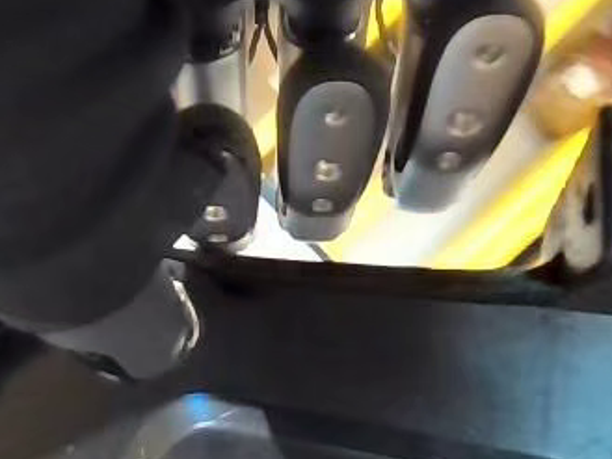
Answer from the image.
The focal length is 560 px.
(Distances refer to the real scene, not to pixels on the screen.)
line length the spot at (51, 348) to the spot at (307, 380): 7.5 cm.
line length the spot at (387, 376) to the spot at (399, 162): 5.0 cm.
line length the spot at (302, 201) to the spot at (239, 370): 4.6 cm.
the spot at (285, 220) distance from viewpoint: 12.9 cm.
the spot at (399, 162) range from camera: 11.5 cm.
shallower of the spot at (51, 348) and the spot at (302, 201): The spot at (302, 201).
depth of the spot at (387, 376): 12.9 cm.
